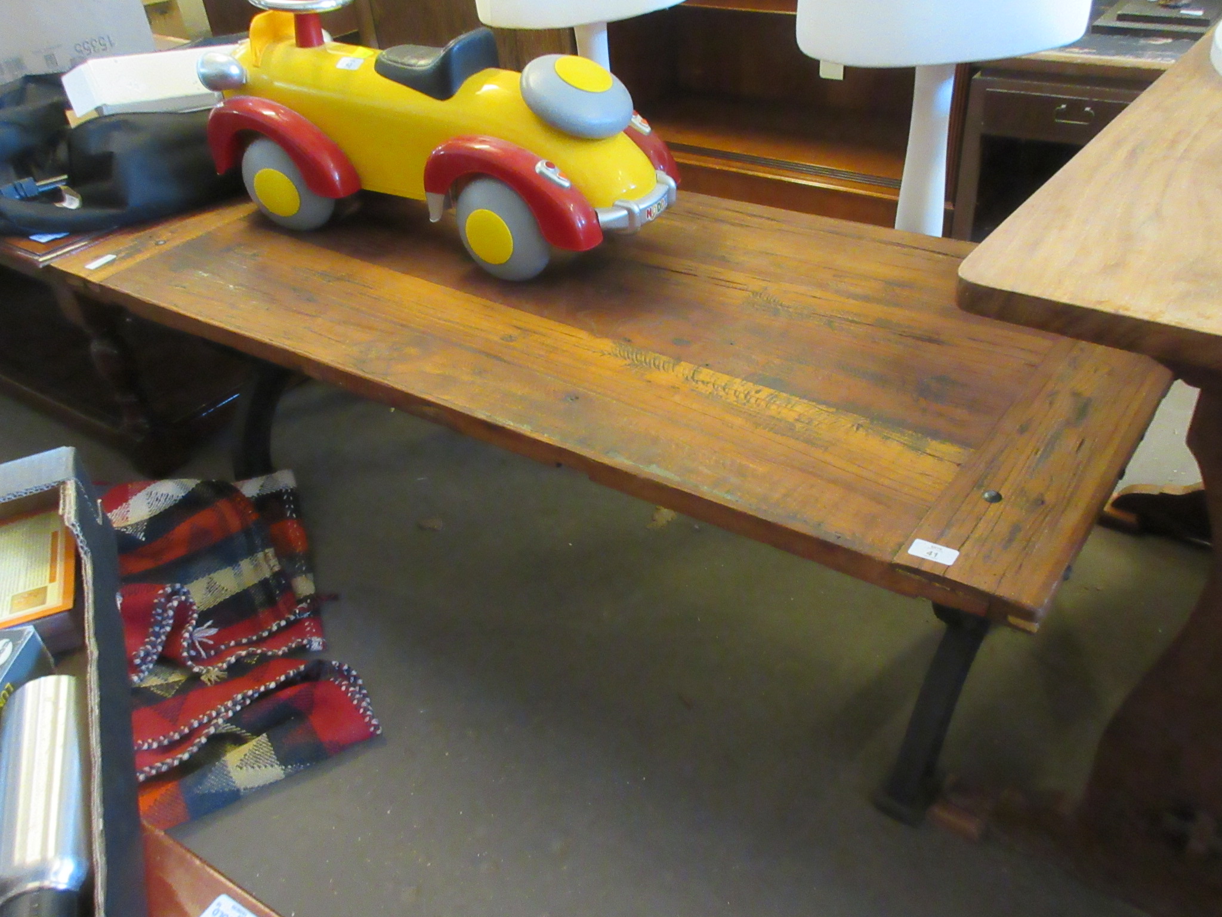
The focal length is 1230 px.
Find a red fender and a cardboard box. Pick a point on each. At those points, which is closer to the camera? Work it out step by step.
Red fender: at (524, 180), depth ~ 168.4 cm
Cardboard box: at (141, 83), depth ~ 222.7 cm
Comparison: 168.4 < 222.7
Closer to the camera: red fender
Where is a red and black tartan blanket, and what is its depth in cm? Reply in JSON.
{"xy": [225, 642], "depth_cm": 195.3}
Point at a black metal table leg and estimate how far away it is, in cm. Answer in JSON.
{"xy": [932, 717], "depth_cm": 155.9}
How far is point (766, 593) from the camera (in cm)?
202.7
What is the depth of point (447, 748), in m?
1.808
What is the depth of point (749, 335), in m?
1.639
